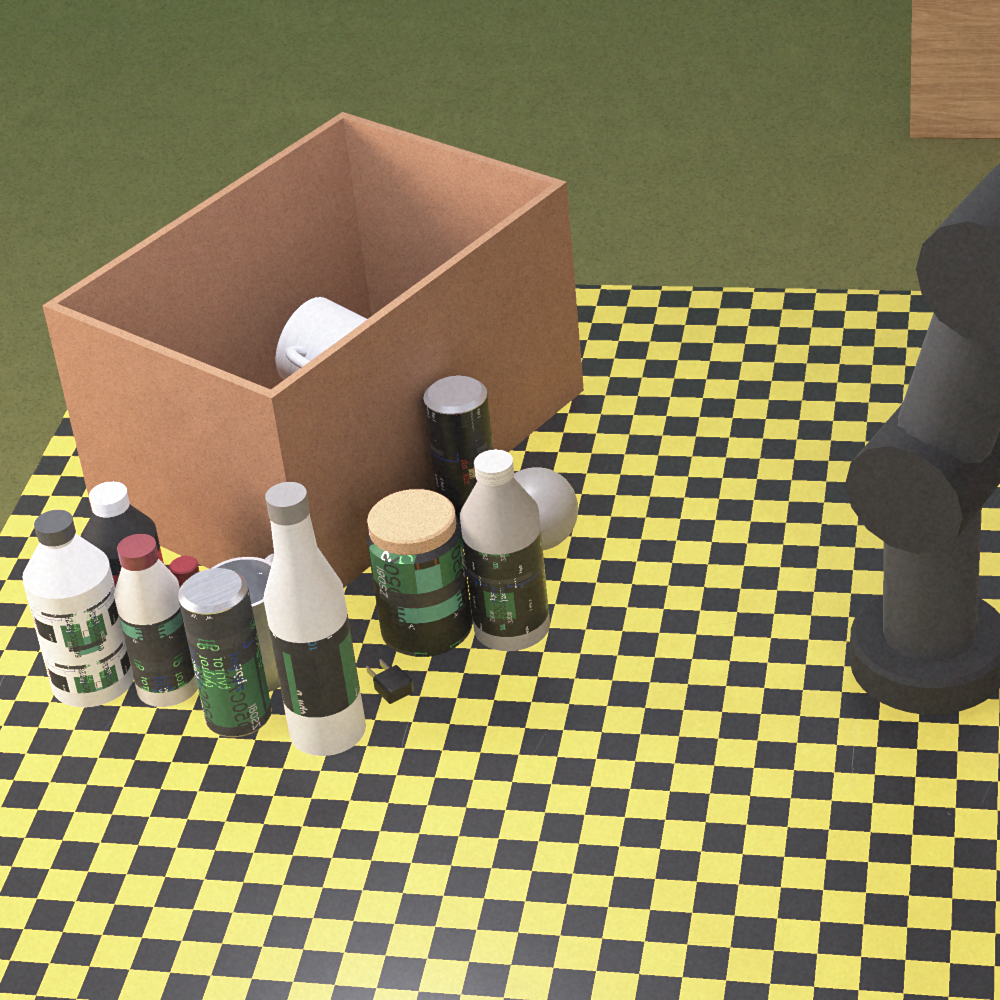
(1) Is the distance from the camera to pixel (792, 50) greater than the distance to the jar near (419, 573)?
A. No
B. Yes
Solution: B.
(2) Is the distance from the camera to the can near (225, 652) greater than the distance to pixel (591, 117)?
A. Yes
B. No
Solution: B.
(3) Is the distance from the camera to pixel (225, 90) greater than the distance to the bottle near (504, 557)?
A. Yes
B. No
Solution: A.
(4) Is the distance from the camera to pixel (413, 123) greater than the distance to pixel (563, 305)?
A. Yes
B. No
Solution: A.
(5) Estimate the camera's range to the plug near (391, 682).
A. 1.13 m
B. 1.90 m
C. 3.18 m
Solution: B.
